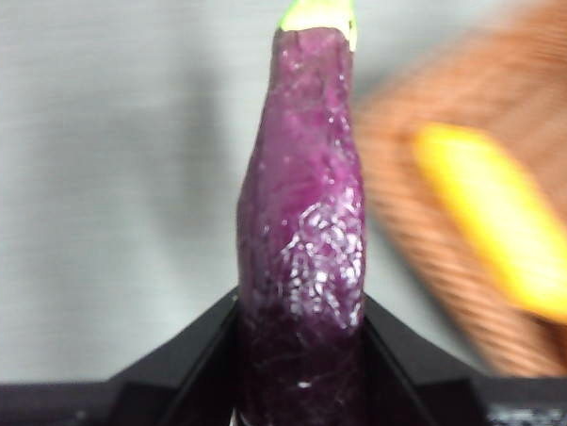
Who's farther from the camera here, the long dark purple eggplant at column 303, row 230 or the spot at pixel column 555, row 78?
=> The spot at pixel column 555, row 78
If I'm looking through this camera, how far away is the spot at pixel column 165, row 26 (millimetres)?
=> 319 millimetres
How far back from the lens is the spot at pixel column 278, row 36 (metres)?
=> 0.104 metres
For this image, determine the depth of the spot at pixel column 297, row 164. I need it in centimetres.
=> 8.6 centimetres
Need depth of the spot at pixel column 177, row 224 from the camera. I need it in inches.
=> 11.1 inches
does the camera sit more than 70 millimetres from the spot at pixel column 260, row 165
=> Yes
